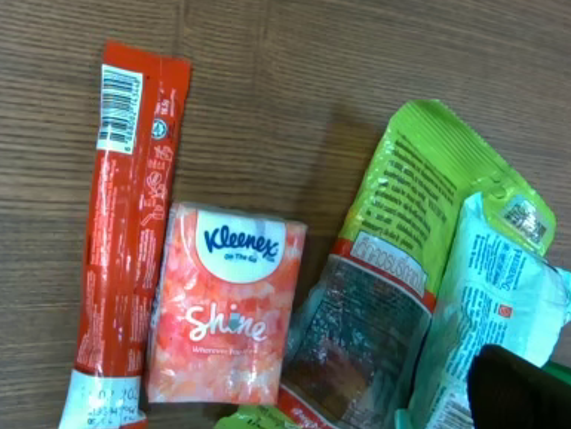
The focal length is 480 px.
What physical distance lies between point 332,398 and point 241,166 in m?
0.106

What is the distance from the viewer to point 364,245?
0.704 ft

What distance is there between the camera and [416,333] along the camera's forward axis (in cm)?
22.2

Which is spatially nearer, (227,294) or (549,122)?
(227,294)

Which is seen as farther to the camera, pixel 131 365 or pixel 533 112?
pixel 533 112

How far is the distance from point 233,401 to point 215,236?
6.6cm

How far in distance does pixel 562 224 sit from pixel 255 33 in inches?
8.86

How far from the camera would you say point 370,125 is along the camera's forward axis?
0.781 feet

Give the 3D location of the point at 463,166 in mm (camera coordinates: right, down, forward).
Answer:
(85, -23, 241)

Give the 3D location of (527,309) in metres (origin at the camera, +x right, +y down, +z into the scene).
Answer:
(0.105, 0.042, 0.224)

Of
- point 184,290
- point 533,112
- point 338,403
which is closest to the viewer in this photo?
point 184,290

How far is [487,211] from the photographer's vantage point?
0.834ft

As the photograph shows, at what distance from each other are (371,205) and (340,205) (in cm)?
2.1

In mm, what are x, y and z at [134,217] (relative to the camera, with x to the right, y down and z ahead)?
(-58, 1, 179)

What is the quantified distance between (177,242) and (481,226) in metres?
0.145

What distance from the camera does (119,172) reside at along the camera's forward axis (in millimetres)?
176

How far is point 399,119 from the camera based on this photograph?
0.220 m

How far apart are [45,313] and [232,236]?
0.256 feet

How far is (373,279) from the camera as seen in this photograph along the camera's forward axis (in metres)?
0.214

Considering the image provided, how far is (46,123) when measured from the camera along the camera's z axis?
170 mm

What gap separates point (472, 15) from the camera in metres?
0.262

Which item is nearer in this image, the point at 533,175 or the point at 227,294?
the point at 227,294

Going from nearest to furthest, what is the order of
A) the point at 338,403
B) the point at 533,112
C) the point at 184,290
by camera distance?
the point at 184,290 < the point at 338,403 < the point at 533,112
